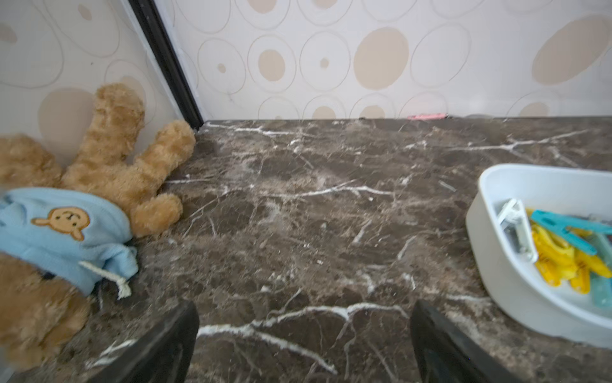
Measured from the fingertips, the brown teddy bear at (109, 184) is 31 centimeters away.
In the pointing direction, the distance still to close between the jaws and the white storage box at (551, 306) is 4 centimeters.
